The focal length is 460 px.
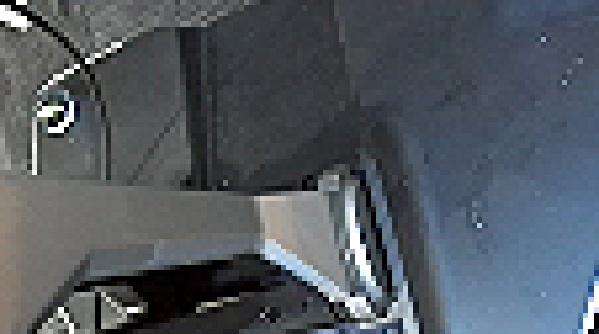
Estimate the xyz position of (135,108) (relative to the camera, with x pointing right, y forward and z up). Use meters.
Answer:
(-0.189, 0.558, 0.067)

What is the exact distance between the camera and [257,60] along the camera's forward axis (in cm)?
54.9

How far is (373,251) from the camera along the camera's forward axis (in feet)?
1.145

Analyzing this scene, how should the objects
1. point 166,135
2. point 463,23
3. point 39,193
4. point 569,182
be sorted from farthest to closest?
1. point 166,135
2. point 463,23
3. point 569,182
4. point 39,193

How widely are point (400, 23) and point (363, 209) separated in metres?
0.196

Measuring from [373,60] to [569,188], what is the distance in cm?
20.8

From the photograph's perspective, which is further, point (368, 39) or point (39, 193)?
point (368, 39)

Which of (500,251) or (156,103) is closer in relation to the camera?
(500,251)

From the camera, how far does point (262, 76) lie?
21.19 inches

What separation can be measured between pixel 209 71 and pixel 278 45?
0.303 feet

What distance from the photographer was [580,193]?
345mm

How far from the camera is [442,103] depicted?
16.04 inches

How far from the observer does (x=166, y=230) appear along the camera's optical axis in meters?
0.187

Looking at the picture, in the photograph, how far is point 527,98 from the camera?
14.86 inches

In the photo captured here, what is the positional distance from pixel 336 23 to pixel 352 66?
0.085 metres

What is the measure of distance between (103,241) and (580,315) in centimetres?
33.6

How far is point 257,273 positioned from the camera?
0.289 meters

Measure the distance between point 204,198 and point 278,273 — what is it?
0.314ft

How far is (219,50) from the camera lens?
1.910 ft

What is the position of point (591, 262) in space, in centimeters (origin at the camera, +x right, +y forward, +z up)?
(22.3, 33.1, -7.2)

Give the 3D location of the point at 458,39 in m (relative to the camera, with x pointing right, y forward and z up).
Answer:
(0.144, 0.414, 0.115)

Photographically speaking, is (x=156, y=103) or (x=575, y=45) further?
(x=156, y=103)

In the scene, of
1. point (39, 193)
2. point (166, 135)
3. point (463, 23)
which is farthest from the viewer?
point (166, 135)
